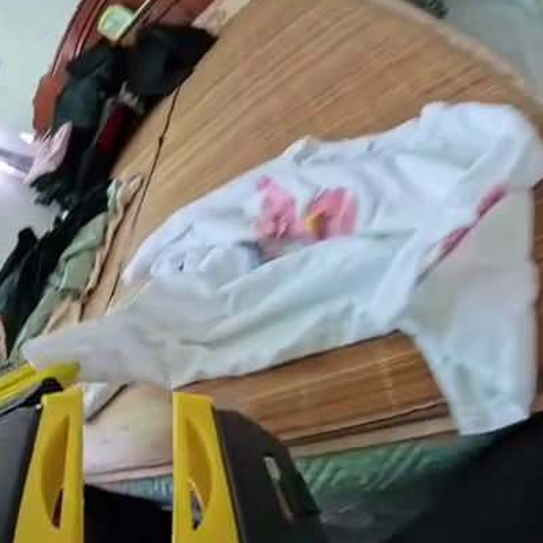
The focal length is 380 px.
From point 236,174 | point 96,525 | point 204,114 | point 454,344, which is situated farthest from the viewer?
point 204,114

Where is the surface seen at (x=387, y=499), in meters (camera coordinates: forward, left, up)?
(0.301, -0.116, -0.185)

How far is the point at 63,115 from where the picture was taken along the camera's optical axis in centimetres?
166.3

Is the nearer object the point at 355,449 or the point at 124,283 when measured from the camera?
the point at 355,449

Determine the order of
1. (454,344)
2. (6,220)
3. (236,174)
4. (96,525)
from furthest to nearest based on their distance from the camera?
1. (6,220)
2. (236,174)
3. (96,525)
4. (454,344)

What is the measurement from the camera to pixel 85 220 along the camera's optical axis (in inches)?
41.27

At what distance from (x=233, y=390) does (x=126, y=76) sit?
180.0cm

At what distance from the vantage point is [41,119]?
7.537 ft

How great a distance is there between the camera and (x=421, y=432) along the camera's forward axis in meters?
0.251

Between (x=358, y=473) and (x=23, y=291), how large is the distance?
0.989 m

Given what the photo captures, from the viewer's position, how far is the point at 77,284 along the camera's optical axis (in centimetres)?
91.8

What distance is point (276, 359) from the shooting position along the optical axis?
345 mm

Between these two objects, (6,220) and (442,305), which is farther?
(6,220)

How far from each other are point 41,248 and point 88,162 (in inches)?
27.20

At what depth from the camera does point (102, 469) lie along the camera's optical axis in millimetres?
402

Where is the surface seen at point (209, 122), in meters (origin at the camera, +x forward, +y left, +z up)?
(0.991, 0.135, 0.386)

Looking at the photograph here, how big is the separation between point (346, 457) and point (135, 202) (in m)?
0.932

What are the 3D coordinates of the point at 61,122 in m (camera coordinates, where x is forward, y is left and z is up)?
(1.665, 0.916, 0.783)

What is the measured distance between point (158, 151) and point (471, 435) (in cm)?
115.0

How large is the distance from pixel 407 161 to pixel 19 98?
2772 mm

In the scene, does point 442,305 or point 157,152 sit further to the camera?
point 157,152

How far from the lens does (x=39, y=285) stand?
3.045 feet

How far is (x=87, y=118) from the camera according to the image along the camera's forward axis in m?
1.618
